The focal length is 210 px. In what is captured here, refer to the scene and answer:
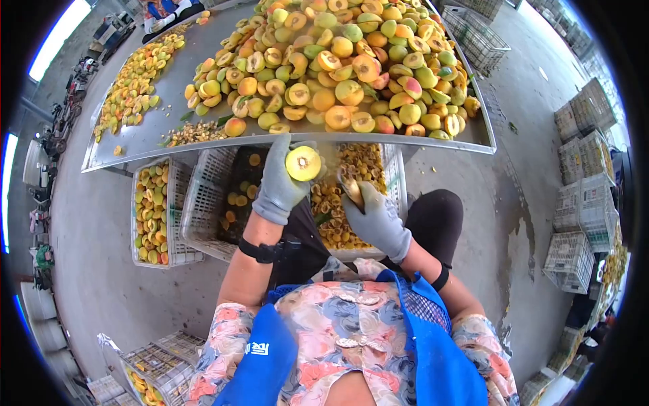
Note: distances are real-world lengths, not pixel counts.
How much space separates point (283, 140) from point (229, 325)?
1.005ft

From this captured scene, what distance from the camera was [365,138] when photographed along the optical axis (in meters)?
0.49

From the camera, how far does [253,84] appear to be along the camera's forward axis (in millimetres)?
523

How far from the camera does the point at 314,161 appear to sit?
369 millimetres

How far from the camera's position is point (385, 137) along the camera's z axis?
0.48 m

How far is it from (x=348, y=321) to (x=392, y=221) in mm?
172

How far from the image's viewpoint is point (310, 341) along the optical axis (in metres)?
0.21

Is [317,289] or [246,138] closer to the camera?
[317,289]

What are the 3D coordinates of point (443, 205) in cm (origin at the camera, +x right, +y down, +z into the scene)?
(28.5, 0.9, 41.8)

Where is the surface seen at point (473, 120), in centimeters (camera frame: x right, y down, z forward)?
(50.2, -26.3, 49.7)

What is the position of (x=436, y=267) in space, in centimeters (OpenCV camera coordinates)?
(20.2, 11.5, 30.2)

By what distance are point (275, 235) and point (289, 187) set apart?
0.09 m

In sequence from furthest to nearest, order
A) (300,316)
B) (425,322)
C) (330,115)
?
1. (330,115)
2. (300,316)
3. (425,322)

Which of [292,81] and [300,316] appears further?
[292,81]

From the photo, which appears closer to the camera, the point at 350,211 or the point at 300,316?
the point at 300,316

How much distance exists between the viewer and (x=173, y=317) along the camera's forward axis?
93.5 centimetres

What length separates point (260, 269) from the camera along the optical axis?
0.34 meters

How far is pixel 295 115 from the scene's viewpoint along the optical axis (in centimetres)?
52.2

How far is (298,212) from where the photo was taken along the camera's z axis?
47.0 centimetres

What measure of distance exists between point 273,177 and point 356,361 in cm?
28.8

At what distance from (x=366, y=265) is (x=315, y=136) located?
1.115 ft

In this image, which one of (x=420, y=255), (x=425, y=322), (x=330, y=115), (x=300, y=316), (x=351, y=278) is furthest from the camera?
(x=330, y=115)

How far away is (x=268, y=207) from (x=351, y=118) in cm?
32.3
